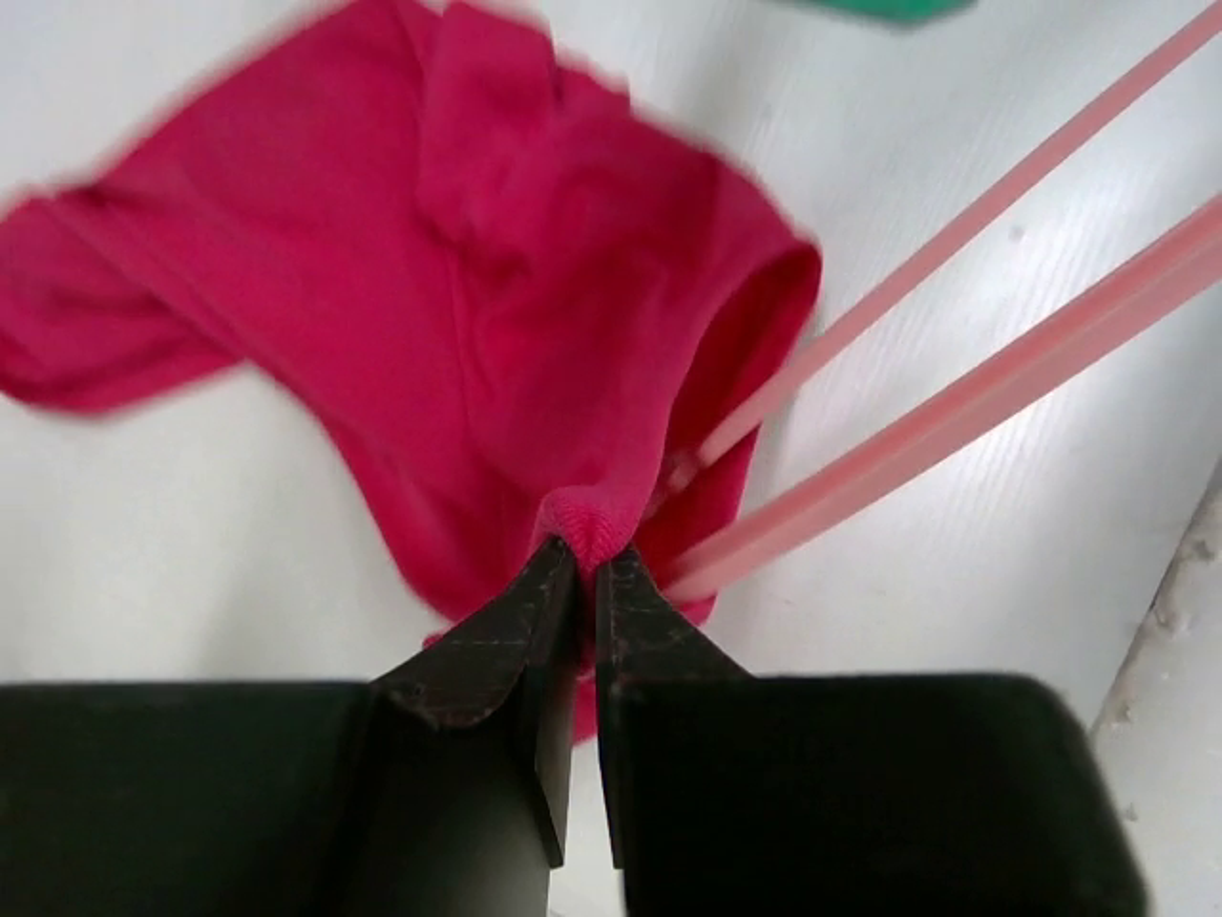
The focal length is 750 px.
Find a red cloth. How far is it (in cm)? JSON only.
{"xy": [516, 291], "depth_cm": 34.8}
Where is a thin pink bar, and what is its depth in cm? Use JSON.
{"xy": [927, 266], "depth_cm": 33.6}
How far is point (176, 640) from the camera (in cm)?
39.9
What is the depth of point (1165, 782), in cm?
32.5
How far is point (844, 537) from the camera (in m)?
0.345
